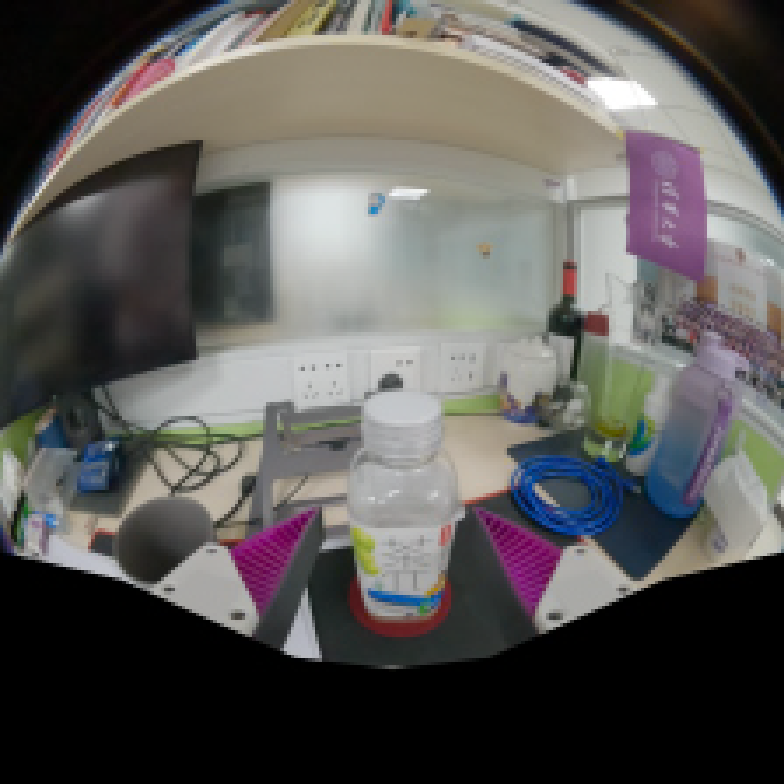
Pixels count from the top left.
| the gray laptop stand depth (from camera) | 37.6 centimeters |
